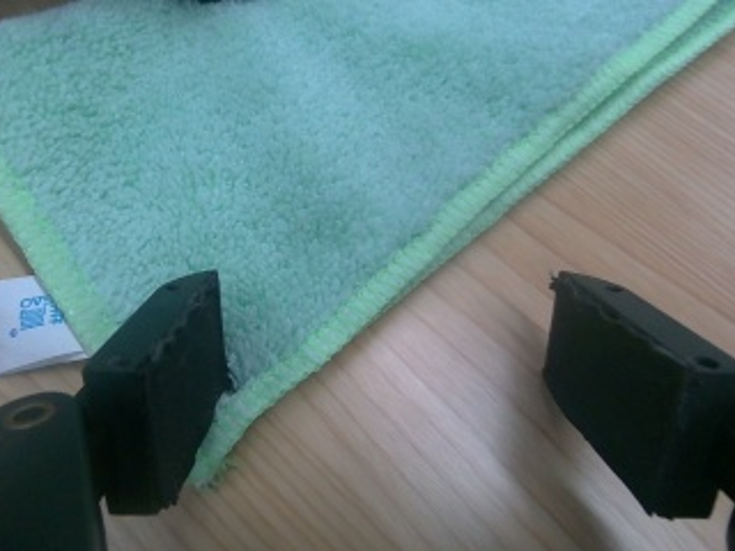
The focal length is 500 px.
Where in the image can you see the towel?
(295,148)

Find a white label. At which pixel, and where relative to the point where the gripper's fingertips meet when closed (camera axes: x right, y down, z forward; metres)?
(26, 320), offset (-0.081, 0.004, -0.004)

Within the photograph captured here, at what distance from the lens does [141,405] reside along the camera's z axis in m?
0.061

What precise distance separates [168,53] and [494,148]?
8.9 centimetres

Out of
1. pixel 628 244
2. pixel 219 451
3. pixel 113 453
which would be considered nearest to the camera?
pixel 113 453

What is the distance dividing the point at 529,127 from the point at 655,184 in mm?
41

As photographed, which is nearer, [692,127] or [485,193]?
[485,193]

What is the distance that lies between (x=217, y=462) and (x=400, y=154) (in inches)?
2.94

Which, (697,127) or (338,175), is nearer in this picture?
(338,175)

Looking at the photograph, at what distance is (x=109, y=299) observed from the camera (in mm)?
97

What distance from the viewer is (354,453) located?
0.325 feet

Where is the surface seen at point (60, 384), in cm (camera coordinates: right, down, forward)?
(-6.5, 2.3, 10.3)

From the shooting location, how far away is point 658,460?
67mm

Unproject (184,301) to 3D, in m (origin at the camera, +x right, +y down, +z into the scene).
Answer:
(-0.029, 0.004, 0.078)

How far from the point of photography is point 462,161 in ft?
0.363

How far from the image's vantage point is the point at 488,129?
0.116m

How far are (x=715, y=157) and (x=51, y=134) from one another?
16.8 centimetres

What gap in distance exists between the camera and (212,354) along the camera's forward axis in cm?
8.4

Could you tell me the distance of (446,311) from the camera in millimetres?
113
